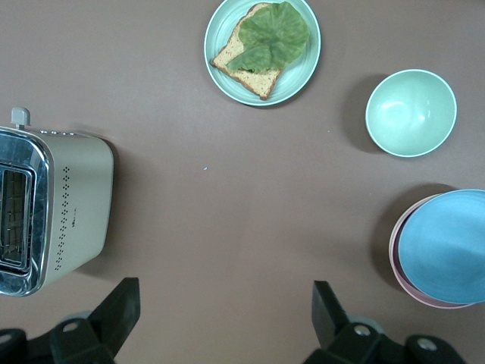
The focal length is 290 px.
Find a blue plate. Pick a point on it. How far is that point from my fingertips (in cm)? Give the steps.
Where the fingertips would meet: pixel (226, 296), depth ≈ 16.4 cm
Blue plate: pixel (442, 240), depth ≈ 50.8 cm
Ahead = object depth - fingertip depth = 50.8 - 16.4 = 34.4 cm
Right of the fingertips ≈ 35.4 cm
Down from the fingertips ≈ 3.4 cm
Straight-line distance = √(ahead² + right² + down²) = √(34.4² + 35.4² + 3.4²) = 49.5 cm
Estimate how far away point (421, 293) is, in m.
0.523
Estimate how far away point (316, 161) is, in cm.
53.4
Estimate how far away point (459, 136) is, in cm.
49.9
